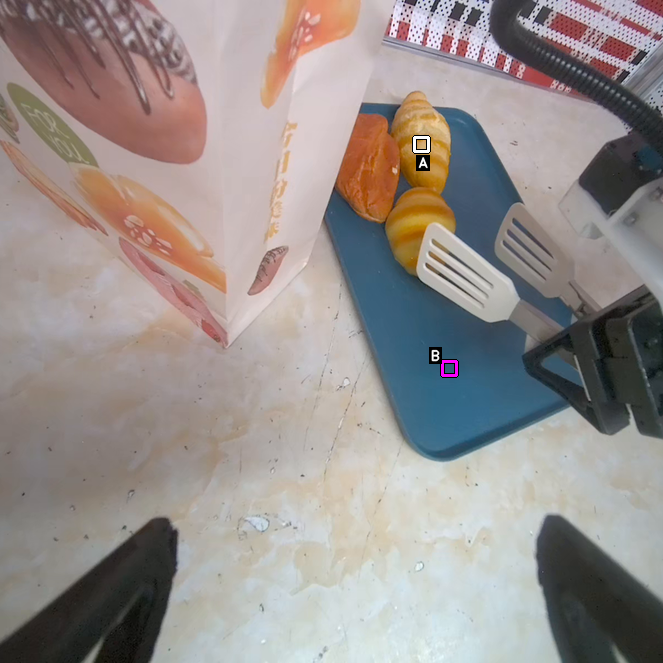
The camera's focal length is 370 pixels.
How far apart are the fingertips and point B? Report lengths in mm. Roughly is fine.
274
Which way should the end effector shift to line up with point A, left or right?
right
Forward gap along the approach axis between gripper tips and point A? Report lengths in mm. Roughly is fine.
382
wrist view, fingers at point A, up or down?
up
